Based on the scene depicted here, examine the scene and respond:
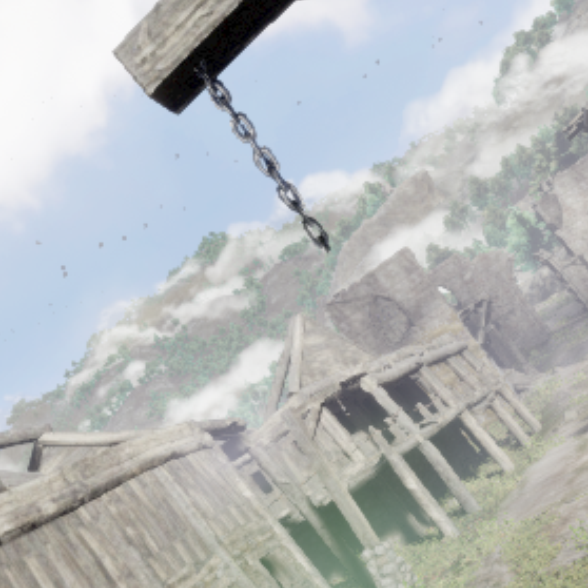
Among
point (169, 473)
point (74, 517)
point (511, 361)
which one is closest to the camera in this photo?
point (74, 517)

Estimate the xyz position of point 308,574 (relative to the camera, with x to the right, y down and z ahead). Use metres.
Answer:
(0.29, 6.74, 15.73)

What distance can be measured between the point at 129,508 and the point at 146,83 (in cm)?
1217

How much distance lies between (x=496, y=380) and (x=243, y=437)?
1421 cm

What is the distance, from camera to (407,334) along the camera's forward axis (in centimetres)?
4237

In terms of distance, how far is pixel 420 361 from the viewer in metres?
25.9

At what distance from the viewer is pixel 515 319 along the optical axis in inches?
2530

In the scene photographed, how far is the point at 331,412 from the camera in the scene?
926 inches

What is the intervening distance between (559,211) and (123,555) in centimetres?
6408

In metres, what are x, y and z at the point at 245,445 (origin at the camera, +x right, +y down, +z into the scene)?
(-1.41, 4.21, 18.13)

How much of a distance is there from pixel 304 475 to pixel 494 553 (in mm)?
9923

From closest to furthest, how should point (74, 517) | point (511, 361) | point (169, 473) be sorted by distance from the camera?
point (74, 517), point (169, 473), point (511, 361)

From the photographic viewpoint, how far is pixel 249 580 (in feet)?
45.1

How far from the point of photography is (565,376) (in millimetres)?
40780

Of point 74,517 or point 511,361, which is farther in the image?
point 511,361

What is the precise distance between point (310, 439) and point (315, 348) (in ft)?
37.2

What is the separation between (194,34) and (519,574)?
11.3 meters

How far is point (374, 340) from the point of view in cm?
4293

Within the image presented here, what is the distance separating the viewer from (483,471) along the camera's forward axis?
27.4 meters

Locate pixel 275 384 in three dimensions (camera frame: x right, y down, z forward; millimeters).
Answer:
(-937, 3729, 26928)

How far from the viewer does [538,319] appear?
63.7 metres

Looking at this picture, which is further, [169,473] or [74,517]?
[169,473]
